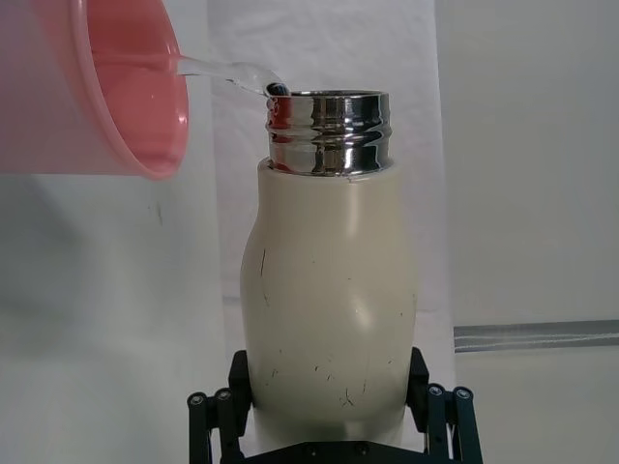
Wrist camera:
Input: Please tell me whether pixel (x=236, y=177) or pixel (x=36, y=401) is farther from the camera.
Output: pixel (x=236, y=177)
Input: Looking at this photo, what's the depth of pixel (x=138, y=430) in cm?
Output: 25.9 cm
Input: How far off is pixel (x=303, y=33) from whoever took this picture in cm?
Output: 53.5 cm
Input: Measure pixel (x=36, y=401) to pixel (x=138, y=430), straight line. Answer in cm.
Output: 10.4 cm
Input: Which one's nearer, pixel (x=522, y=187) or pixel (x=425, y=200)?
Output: pixel (x=425, y=200)
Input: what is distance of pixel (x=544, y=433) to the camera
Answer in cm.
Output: 76.6 cm
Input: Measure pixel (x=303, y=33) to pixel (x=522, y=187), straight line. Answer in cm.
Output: 51.7 cm
